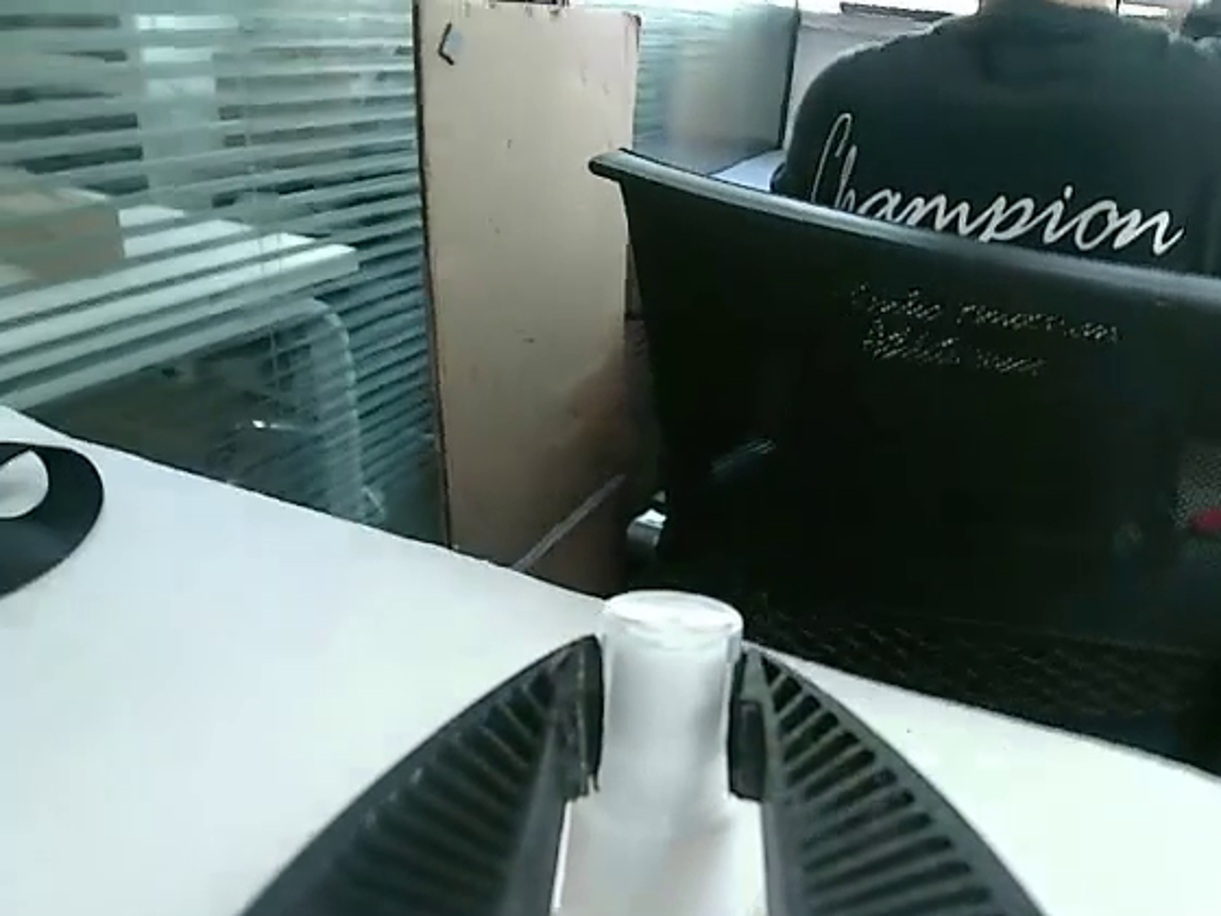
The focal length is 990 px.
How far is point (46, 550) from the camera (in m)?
0.517
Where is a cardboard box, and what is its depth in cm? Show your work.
Position in the image: (59, 234)
Endpoints: (62, 188), (62, 280)
Span in pixels = 280 - 188 = 92 px
Real span ≈ 7.1 cm
Depth = focal length × real span / span in pixels = 990 × 7.1 / 92 = 76.4 cm
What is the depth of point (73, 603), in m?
0.502
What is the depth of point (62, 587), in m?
0.513
